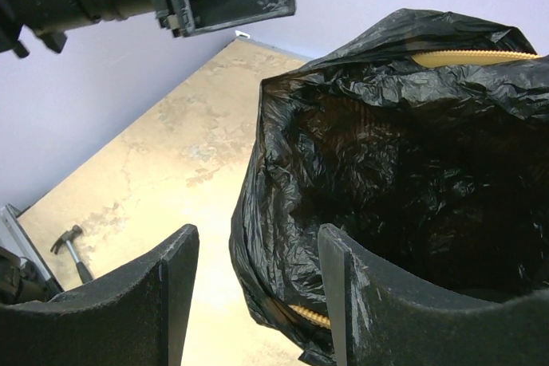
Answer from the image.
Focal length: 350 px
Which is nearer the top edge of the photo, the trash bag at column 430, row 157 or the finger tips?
The trash bag at column 430, row 157

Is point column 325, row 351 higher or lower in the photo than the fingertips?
Lower

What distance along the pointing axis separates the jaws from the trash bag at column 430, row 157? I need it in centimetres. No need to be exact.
18 cm

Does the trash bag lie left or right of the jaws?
Right

